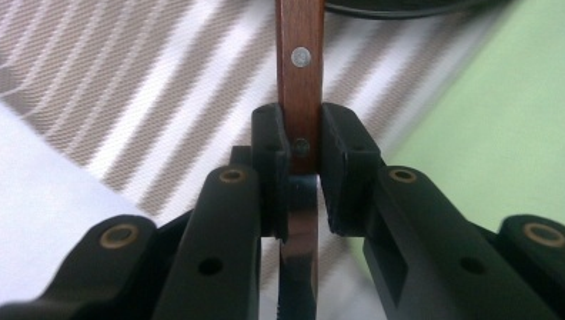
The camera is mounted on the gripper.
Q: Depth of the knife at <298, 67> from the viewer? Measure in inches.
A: Roughly 3.7 inches.
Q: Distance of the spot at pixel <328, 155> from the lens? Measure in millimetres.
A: Around 93 millimetres.
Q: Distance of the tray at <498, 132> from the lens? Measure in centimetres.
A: I'd say 14.8 centimetres.
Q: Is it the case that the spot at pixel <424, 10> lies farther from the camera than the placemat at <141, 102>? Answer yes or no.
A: No
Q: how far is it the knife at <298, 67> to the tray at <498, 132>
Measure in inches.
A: Roughly 4.4 inches.
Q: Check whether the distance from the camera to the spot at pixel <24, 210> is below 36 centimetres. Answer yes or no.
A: Yes
